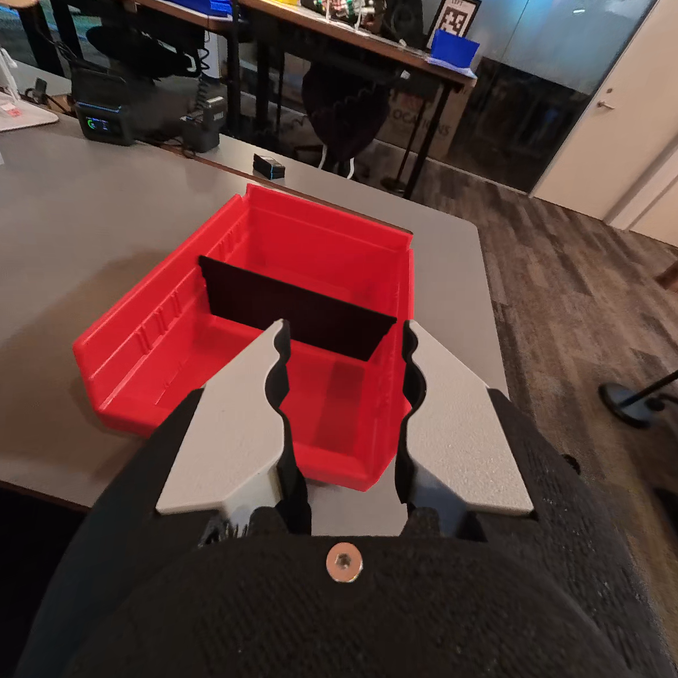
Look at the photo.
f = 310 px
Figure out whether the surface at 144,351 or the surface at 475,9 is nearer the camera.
The surface at 144,351, I think.
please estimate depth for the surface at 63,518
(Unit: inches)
Somewhere near 10.6 inches.
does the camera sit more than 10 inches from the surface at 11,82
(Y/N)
Y
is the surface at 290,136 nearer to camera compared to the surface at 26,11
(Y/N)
N
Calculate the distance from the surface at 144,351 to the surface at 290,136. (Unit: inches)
128.5 inches
